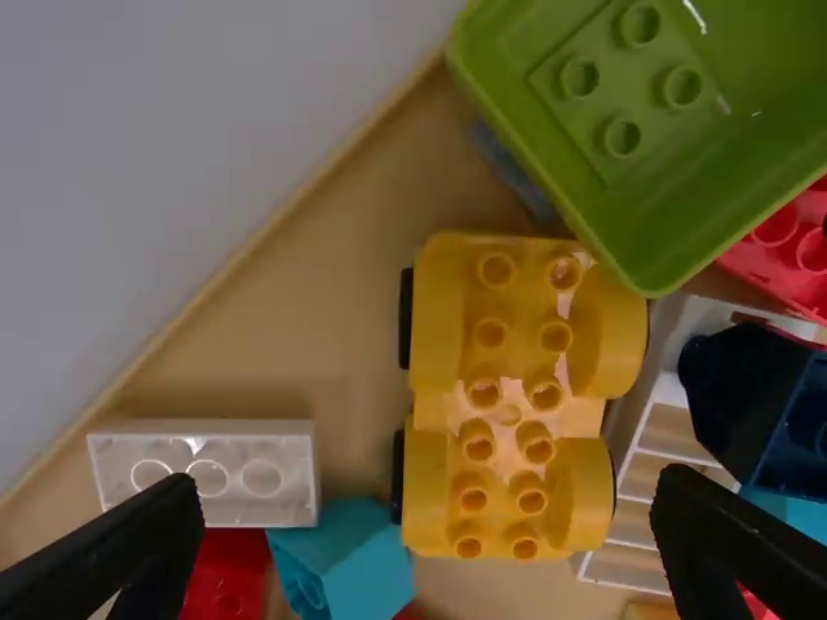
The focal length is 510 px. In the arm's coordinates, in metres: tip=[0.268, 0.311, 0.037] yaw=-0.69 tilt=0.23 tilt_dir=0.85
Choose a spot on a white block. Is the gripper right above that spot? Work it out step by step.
White block: at (253, 470)
Spot straight below the gripper: (425, 410)
Error right in the image: about -0.051 m
Error up in the image: about -0.024 m
Image right, in the arm's axes = (cos(yaw), sin(yaw)) = (cos(-0.69), sin(-0.69)) = (0.771, -0.637)
Image up, in the arm's axes = (-sin(yaw), cos(yaw)) = (0.637, 0.771)
Move = error right * image right + error up * image up = -0.051 * (0.771, -0.637) + (-0.024) * (0.637, 0.771) = (-0.055, 0.014) m
Target = tip + move = (0.268, 0.311) + (-0.055, 0.014) = (0.213, 0.325) m
Length of the move = sqrt((-0.055)^2 + 0.014^2) = 0.057 m
Lined up (within 0.02 m)? 0.057 >= 0.02, so no
